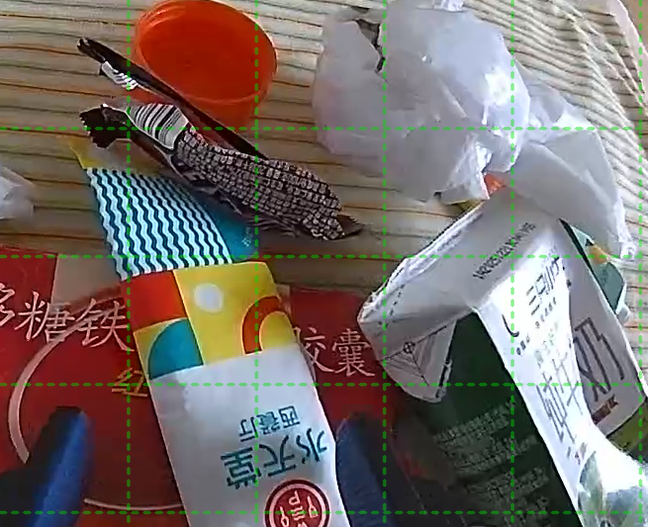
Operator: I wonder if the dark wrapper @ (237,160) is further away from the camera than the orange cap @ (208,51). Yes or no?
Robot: no
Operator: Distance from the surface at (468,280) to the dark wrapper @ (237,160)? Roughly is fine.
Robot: 6 cm
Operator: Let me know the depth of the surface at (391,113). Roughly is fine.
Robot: 16 cm
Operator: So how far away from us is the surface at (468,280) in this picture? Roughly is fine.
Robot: 14 cm
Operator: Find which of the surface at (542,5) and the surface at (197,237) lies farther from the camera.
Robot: the surface at (542,5)
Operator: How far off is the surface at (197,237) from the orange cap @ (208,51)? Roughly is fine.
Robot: 9 cm
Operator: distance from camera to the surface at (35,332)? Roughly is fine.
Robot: 12 cm
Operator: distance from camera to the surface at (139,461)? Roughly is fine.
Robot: 12 cm
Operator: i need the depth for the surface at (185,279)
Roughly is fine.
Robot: 13 cm
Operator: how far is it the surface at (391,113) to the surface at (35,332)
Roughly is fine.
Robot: 10 cm
